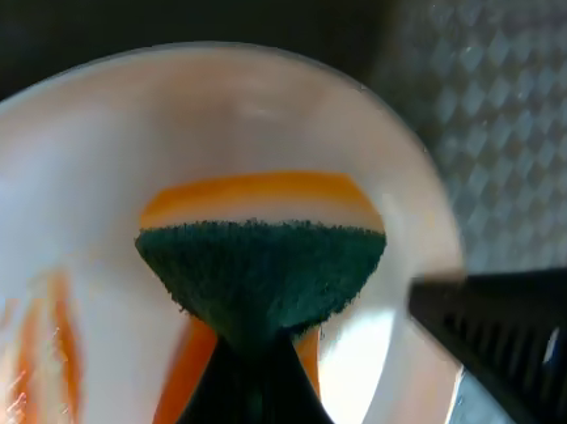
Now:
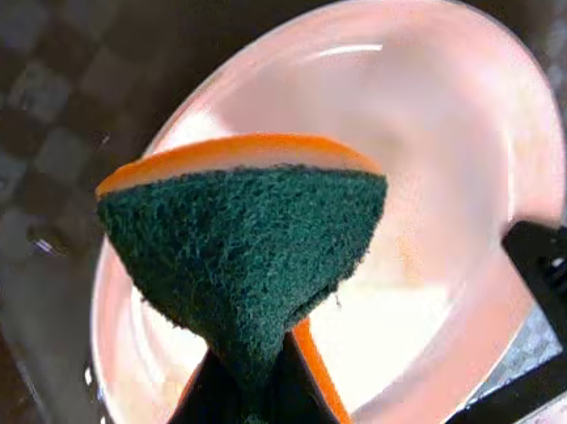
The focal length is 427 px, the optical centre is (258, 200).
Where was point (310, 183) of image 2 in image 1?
moved
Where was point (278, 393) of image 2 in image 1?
on the gripper
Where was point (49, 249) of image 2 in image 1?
out of view
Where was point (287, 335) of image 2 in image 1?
on the gripper
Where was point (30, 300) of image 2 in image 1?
out of view
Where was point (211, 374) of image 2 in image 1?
on the gripper
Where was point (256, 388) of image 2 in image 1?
on the gripper
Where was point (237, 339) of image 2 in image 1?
on the gripper
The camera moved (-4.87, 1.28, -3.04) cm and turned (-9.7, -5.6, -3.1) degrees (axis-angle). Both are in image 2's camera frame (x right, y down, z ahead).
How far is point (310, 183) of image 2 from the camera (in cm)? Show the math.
In image 1: it moved, so can't triangulate
Depth by eye ~ 7.2 cm
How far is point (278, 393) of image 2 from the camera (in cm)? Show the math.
In image 1: it moves with the camera, so can't triangulate
Depth by eye ~ 6.5 cm
